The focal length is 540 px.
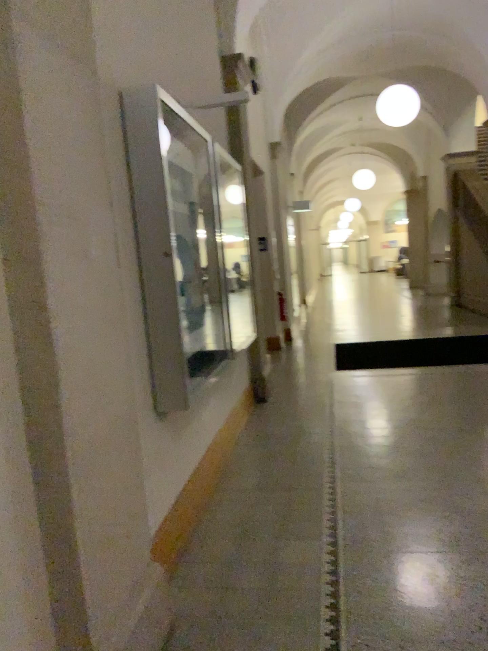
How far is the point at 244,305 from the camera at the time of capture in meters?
4.62

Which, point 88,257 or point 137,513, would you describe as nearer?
point 88,257

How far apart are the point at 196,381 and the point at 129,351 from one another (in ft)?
3.99

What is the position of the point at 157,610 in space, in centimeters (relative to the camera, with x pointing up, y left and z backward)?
(-108, 32, -202)

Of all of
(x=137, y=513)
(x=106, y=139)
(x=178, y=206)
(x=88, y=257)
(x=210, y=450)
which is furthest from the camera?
(x=210, y=450)

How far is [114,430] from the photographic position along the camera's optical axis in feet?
6.07

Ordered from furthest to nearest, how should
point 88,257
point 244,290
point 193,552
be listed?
point 244,290
point 193,552
point 88,257

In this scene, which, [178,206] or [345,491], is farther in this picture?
[345,491]

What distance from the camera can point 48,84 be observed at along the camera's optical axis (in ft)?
5.07

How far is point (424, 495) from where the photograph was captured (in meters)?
3.03

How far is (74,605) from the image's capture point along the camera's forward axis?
5.07 ft

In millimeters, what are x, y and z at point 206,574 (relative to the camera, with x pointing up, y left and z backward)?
(-1155, 167, -2453)

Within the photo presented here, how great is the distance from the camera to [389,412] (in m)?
4.56

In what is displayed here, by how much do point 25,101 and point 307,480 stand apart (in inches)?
106

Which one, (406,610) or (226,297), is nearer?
(406,610)

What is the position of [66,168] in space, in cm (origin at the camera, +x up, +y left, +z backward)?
(45, 53, -162)

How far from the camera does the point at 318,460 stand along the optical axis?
12.1 ft

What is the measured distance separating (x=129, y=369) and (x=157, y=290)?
0.45 metres

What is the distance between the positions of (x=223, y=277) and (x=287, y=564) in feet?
6.21

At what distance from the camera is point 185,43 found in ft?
12.0

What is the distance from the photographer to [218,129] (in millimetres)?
4125

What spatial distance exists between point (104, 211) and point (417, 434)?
299 cm

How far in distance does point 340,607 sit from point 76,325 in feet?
4.98
